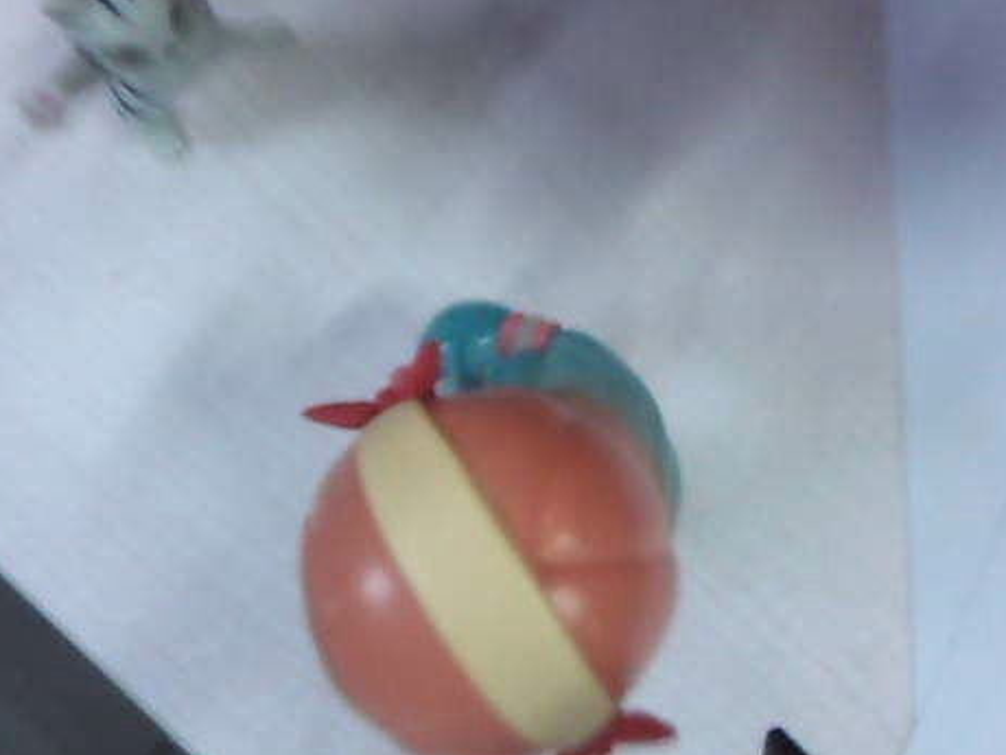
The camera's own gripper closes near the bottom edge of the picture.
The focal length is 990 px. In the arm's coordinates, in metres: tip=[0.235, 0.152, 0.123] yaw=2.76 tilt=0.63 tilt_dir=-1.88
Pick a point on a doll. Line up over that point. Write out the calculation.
Doll: pixel (493, 572)
Spot straight below the gripper: (399, 729)
Gap right in the image ≈ 0.009 m
Gap up in the image ≈ 0.017 m
Image right, in the arm's axes = (cos(yaw), sin(yaw)) = (cos(2.76), sin(2.76)) = (-0.928, 0.372)
Image up, in the arm's axes = (-sin(yaw), cos(yaw)) = (-0.372, -0.928)
Move = gap right × image right + gap up × image up = 0.009 × (-0.928, 0.372) + 0.017 × (-0.372, -0.928) = (-0.015, -0.012) m
Goal = tip + move = (0.235, 0.152) + (-0.015, -0.012) = (0.220, 0.140) m
Distance to move = √((-0.015)² + (-0.012)²) = 0.019 m
Lined up to begin with (within 0.02 m)? 0.019 < 0.02, so yes
